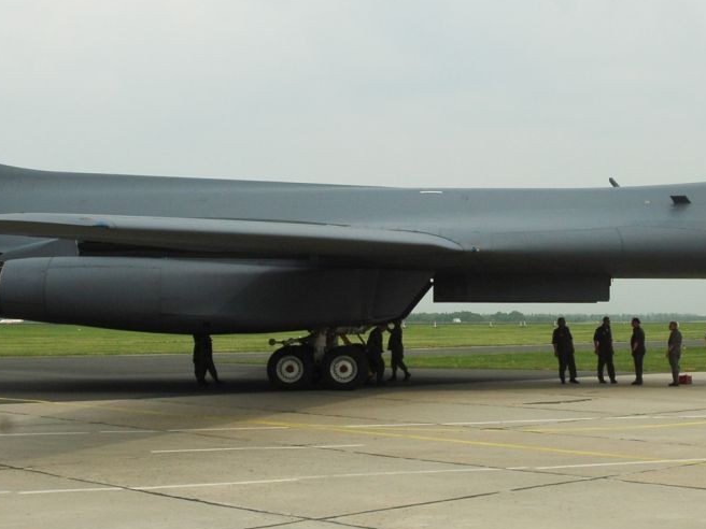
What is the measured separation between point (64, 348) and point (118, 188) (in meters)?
21.5

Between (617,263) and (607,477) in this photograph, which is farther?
(617,263)

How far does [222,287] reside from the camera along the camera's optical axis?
14958 mm

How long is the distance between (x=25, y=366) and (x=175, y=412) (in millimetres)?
12751

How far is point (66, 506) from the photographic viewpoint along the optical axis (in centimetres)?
692

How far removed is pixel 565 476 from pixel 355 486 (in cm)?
148

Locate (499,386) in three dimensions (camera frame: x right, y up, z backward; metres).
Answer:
(2.24, -1.85, -17.02)

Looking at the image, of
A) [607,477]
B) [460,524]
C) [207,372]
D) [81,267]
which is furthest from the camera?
[207,372]

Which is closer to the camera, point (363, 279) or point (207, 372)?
point (363, 279)

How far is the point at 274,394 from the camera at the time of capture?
15730 millimetres

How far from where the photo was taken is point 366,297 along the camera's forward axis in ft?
50.7

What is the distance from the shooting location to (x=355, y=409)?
1326cm

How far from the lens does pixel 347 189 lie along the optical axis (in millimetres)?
16780

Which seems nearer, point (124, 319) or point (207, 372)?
point (124, 319)

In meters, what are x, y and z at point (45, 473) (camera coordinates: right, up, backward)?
(-2.21, -1.51, -8.35)

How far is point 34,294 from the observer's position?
14769 millimetres

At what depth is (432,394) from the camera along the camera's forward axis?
1543 centimetres

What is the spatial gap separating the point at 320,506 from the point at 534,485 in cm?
155

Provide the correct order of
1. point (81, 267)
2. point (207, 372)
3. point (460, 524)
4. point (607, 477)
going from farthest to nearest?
point (207, 372) > point (81, 267) > point (607, 477) > point (460, 524)

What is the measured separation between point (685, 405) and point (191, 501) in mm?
8136

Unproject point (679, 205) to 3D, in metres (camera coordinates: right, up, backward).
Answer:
(4.74, 0.84, -15.94)

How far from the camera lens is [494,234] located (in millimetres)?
15620

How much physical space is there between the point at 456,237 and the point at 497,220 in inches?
29.1
